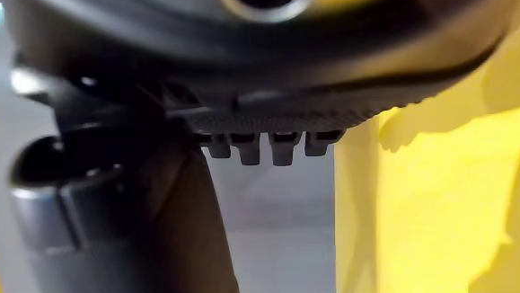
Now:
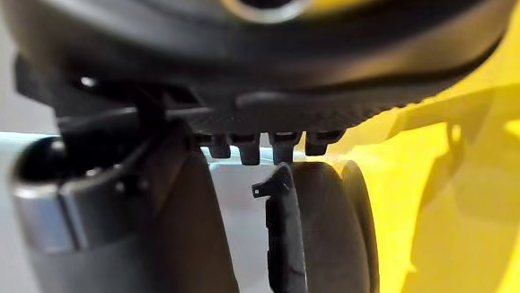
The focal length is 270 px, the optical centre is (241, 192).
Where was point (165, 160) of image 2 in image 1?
on the gripper
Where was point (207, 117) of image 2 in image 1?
on the gripper
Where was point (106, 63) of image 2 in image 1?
on the gripper
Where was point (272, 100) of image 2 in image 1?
on the gripper
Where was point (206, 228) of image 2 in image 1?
on the gripper
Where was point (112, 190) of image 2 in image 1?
on the gripper
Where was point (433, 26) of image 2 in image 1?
on the gripper
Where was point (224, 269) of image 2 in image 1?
on the gripper
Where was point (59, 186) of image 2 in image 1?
on the gripper
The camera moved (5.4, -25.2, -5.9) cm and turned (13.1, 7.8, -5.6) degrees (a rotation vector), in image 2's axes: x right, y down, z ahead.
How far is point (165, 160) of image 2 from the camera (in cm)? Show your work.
Match in image 1: it moves with the camera, so can't triangulate
Depth by eye ≈ 5.1 cm
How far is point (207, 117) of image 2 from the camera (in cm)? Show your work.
Match in image 1: it moves with the camera, so can't triangulate
Depth by eye ≈ 6.8 cm
